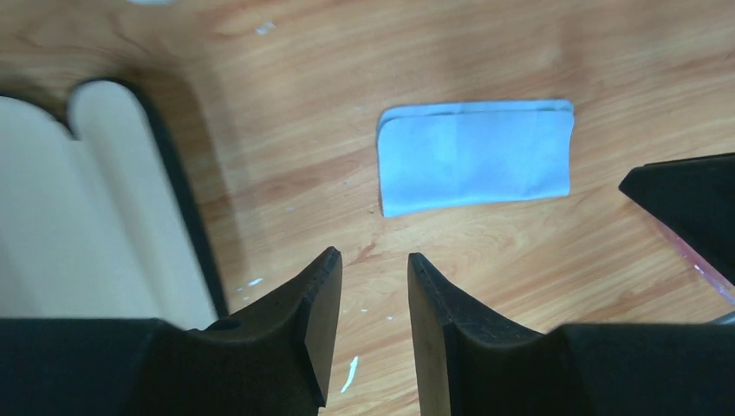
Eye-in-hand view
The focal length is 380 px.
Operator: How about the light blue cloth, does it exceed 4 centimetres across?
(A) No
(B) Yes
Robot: B
